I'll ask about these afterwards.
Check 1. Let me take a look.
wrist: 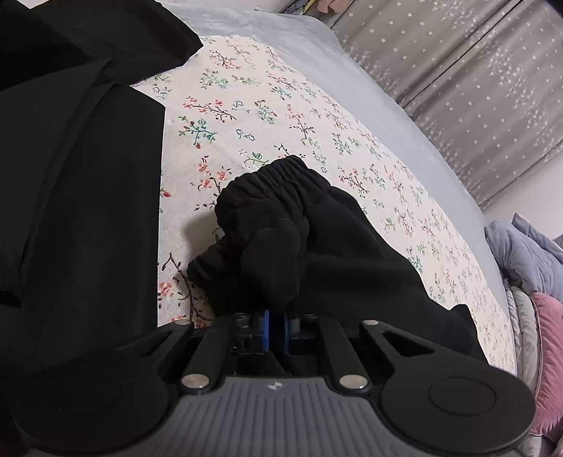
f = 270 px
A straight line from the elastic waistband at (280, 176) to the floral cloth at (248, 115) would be 145 mm long.
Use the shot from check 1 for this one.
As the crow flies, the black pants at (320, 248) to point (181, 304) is 94 mm.
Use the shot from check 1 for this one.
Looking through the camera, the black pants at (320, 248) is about 168 mm away.
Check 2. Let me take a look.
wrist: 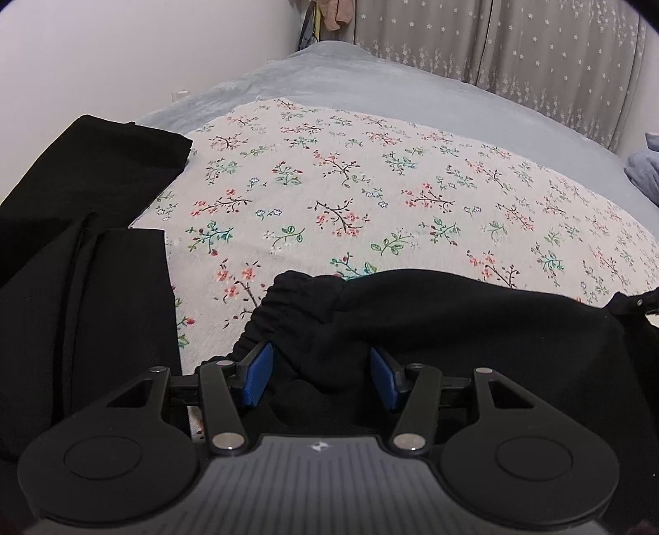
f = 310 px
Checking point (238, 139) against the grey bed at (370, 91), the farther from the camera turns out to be the grey bed at (370, 91).
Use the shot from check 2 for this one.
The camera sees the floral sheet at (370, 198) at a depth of 288 mm.
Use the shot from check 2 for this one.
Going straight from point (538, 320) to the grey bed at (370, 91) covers 643 mm.
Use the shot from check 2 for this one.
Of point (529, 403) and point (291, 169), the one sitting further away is point (291, 169).
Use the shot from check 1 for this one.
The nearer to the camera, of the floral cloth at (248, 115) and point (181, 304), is point (181, 304).
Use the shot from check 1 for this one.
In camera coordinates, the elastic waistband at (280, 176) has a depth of 179 mm.
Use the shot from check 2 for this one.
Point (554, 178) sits 376 mm from the camera.
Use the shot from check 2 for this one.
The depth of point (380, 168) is 327 mm.
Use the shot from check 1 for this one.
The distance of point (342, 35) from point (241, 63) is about 1947 mm.
